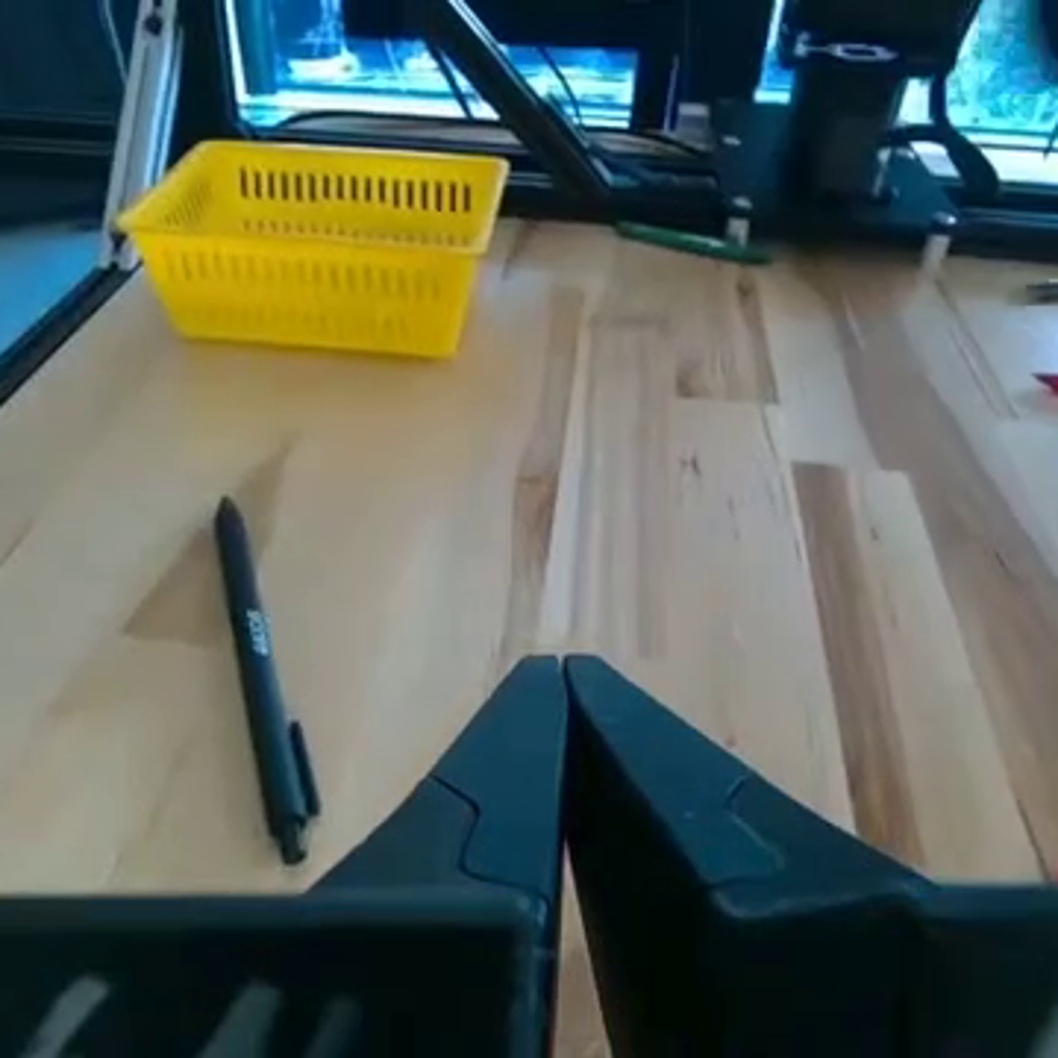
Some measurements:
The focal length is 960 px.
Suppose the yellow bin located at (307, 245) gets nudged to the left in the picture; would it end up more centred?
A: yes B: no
B
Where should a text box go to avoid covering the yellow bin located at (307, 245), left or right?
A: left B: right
B
